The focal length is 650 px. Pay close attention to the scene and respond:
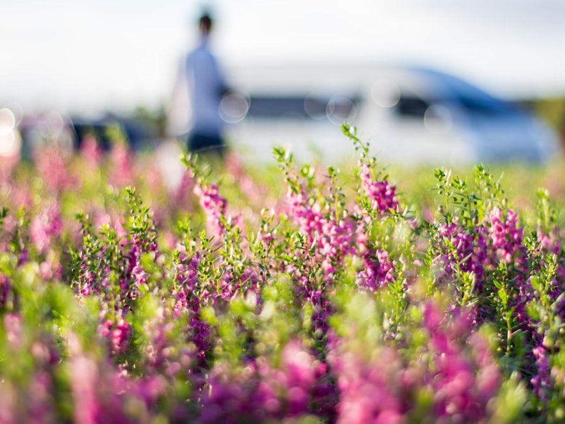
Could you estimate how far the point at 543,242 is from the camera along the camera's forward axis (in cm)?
322

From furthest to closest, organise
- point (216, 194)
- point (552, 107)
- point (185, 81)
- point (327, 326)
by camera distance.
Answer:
point (552, 107)
point (185, 81)
point (216, 194)
point (327, 326)

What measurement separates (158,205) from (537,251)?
3.35 m

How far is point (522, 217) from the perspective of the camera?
359 centimetres

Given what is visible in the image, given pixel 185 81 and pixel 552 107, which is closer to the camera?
pixel 185 81

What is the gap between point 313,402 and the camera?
2.21 m

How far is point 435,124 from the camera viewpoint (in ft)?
46.5

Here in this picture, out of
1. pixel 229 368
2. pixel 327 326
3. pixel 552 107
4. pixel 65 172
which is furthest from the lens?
pixel 552 107

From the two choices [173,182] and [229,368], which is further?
[173,182]

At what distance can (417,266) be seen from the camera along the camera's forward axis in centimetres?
285

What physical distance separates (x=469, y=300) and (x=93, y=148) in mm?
4986

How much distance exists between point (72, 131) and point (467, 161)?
13.0m

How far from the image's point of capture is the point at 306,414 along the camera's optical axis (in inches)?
77.8

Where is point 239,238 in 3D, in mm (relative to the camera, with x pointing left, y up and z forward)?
(191, -117, 2895)

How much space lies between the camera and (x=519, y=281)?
121 inches

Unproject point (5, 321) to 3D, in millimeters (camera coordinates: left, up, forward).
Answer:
(1000, -397, 2350)

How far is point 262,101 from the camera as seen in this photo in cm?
1623

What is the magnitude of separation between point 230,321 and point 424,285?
35.2 inches

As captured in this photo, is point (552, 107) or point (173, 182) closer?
point (173, 182)

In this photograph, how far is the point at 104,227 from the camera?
2.88 m

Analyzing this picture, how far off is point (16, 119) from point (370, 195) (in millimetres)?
18208

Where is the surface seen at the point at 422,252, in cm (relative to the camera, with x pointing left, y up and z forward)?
(-67, -19, 307)

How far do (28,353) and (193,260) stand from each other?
1.14 meters
